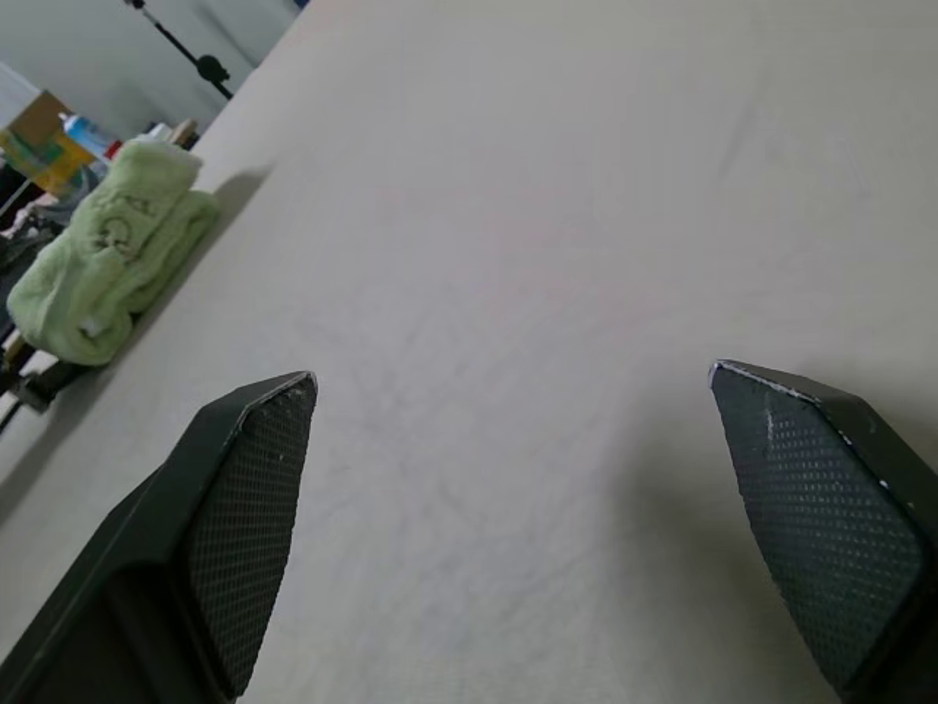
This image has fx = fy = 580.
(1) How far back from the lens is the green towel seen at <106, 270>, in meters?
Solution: It's 0.358 meters away.
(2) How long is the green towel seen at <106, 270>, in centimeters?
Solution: around 15.6 centimeters
